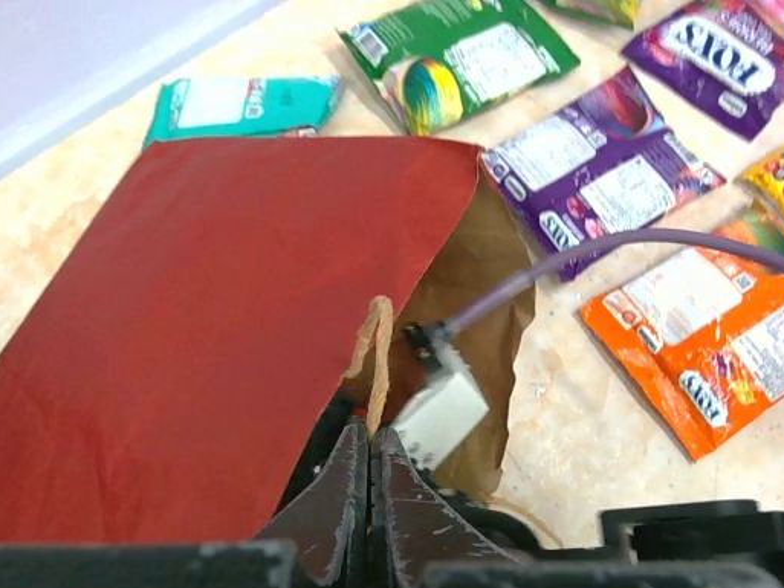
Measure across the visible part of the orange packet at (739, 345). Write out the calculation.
Actual size: about 12.4 cm
Edge pixels: (674, 256), (779, 399)
Size in the image = sqrt((779 - 674)^2 + (399 - 256)^2) = 177 px
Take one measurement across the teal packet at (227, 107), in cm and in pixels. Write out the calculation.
Actual size: about 16.6 cm
Edge pixels: (154, 113), (340, 100)
Size in the image = sqrt((340 - 154)^2 + (113 - 100)^2) = 186 px
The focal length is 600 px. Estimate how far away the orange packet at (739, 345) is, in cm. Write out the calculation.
Distance = focal length * actual size / size in the image = 600 * 12.4 / 177 = 42.0 cm
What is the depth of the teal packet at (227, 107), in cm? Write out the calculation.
Distance = focal length * actual size / size in the image = 600 * 16.6 / 186 = 53.5 cm
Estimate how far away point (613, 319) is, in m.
0.44
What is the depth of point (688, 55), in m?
0.50
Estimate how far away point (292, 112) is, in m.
0.49
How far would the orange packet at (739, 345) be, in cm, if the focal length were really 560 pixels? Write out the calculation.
Distance = focal length * actual size / size in the image = 560 * 12.4 / 177 = 39.2 cm
